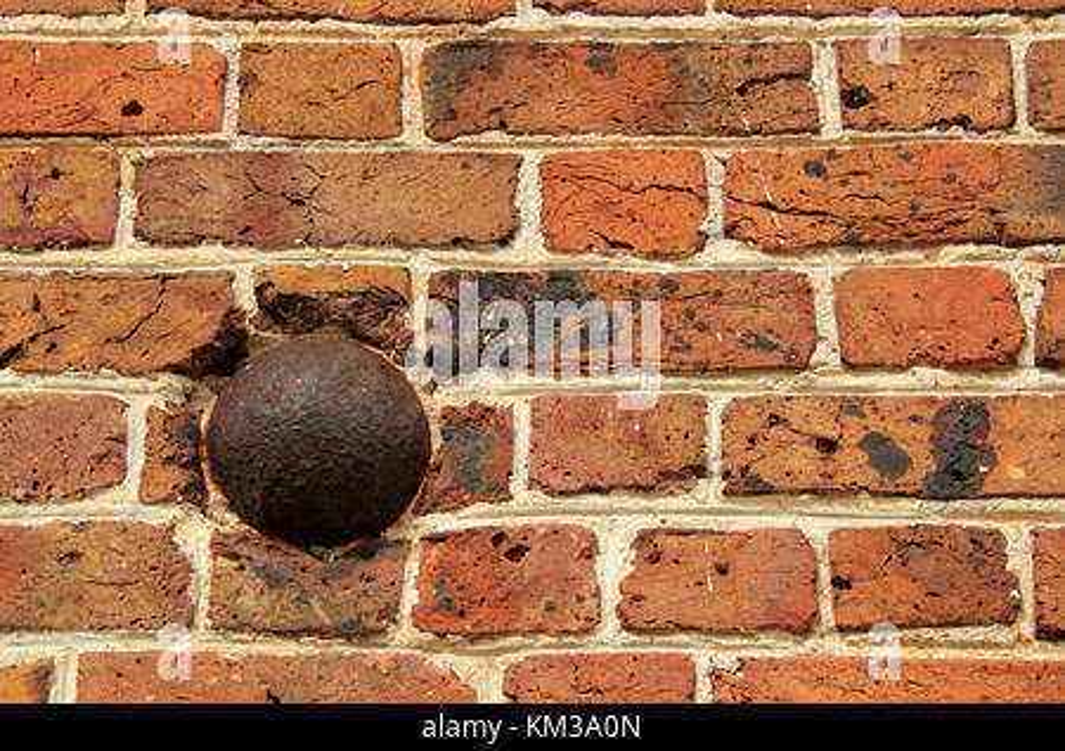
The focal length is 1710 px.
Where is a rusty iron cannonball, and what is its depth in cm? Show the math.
Pixel: (318, 441)
Endpoints: (207, 439), (429, 444)
Span in pixels = sqrt((429 - 207)^2 + (444 - 439)^2) = 222 px
Actual span ≈ 12.2 cm
Distance = focal length * actual span / span in pixels = 1710 * 12.2 / 222 = 94.0 cm
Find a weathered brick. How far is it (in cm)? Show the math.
Pixel: (263, 681)
Endpoints: (79, 676), (472, 690)
Span in pixels = sqrt((472 - 79)^2 + (690 - 676)^2) = 393 px
Actual span ≈ 21.2 cm
Distance = focal length * actual span / span in pixels = 1710 * 21.2 / 393 = 92.2 cm
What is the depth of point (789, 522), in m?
0.94
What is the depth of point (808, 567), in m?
0.94
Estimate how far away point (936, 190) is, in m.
0.98
